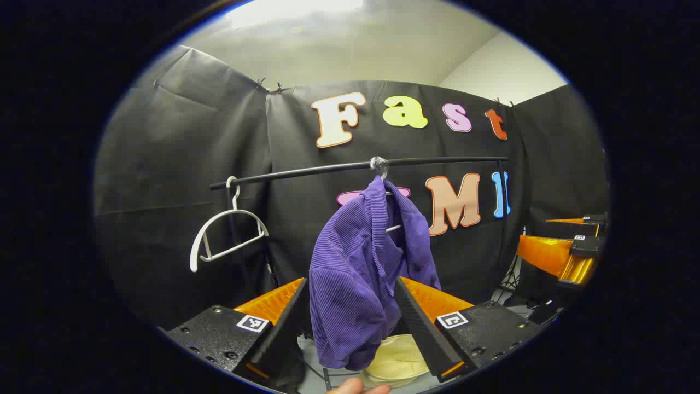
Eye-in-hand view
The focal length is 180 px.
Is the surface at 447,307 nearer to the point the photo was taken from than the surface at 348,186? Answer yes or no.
yes

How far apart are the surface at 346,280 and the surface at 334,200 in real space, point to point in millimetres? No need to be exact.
About 523 millimeters, straight-line.

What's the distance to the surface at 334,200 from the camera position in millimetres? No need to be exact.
It's 708 millimeters away.

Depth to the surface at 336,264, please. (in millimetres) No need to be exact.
I'd say 214 millimeters.

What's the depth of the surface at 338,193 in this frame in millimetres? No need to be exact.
710 millimeters from the camera.

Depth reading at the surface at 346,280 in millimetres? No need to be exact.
Roughly 202 millimeters.

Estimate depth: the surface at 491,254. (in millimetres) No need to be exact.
676 millimeters or so.

